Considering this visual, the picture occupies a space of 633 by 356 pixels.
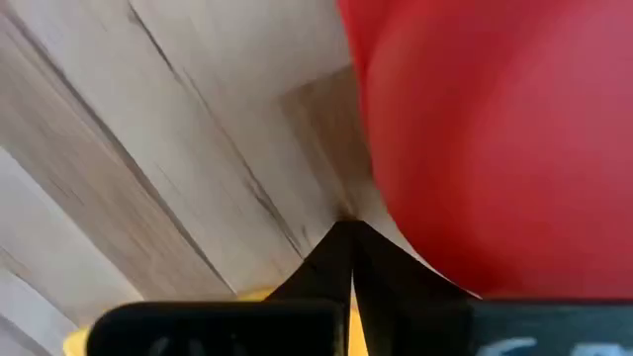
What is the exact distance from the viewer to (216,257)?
0.127 meters

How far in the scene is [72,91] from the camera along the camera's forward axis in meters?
0.100

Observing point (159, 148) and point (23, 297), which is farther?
point (23, 297)

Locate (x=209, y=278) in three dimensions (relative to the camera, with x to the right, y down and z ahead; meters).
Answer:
(-0.047, 0.041, 0.132)

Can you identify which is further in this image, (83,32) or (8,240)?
(8,240)

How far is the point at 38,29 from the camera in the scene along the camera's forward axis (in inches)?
3.63

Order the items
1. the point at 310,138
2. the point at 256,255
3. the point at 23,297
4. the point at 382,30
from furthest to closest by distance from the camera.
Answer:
the point at 23,297 → the point at 256,255 → the point at 310,138 → the point at 382,30

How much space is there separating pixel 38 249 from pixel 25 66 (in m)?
0.082

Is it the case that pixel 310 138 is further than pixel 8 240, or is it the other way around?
pixel 8 240

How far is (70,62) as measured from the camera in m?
0.096

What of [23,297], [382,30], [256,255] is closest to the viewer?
[382,30]

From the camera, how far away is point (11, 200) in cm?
12.5

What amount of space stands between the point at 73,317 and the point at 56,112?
11.2cm

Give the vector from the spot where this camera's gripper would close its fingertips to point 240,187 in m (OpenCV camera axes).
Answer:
(-0.038, -0.016, 0.000)

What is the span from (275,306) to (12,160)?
0.137 m

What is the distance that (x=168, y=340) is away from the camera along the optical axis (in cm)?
3.5

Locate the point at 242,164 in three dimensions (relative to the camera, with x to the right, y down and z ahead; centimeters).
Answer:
(-2.6, -0.5, 10.5)

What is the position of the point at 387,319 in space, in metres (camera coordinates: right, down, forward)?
(0.013, 0.028, 0.065)

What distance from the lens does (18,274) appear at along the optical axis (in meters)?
0.147

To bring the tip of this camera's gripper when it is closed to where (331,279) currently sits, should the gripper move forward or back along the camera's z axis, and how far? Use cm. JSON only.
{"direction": "back", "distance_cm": 4.4}

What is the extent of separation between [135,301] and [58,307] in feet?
0.147

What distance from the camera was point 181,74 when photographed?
93mm

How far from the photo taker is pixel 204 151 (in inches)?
4.12

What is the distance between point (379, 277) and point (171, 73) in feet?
0.265

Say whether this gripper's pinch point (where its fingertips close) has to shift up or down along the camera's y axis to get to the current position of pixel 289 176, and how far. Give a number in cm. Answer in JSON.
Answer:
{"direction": "up", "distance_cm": 1.9}

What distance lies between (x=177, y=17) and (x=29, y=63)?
0.053 meters

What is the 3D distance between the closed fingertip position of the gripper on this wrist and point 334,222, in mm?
8
